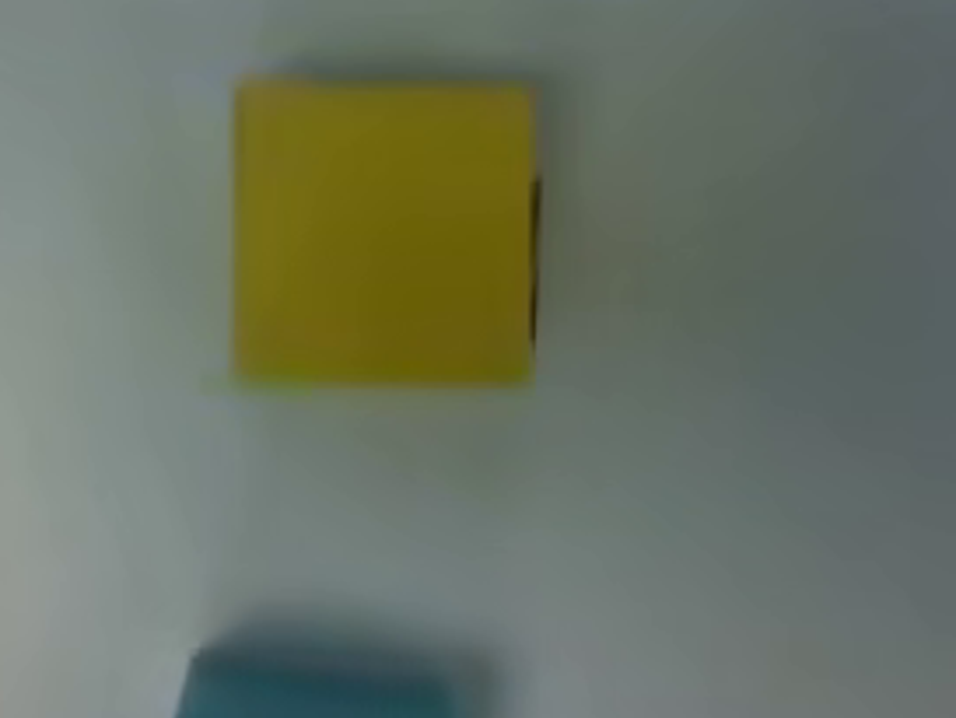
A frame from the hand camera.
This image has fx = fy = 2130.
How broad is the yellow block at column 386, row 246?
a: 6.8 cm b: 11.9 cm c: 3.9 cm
c

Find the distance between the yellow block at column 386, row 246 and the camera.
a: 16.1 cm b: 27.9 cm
b

